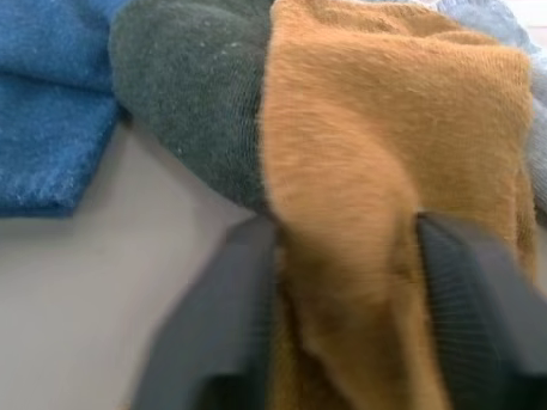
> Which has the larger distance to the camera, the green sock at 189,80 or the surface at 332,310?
The green sock at 189,80
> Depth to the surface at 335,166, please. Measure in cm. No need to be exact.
Roughly 9 centimeters
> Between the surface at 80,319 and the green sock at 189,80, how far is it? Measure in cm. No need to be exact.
Roughly 7 centimeters
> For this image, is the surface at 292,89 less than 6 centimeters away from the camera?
Nope
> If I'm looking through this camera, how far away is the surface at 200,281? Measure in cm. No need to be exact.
Roughly 7 centimeters
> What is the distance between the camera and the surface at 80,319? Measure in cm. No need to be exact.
Roughly 12 centimeters
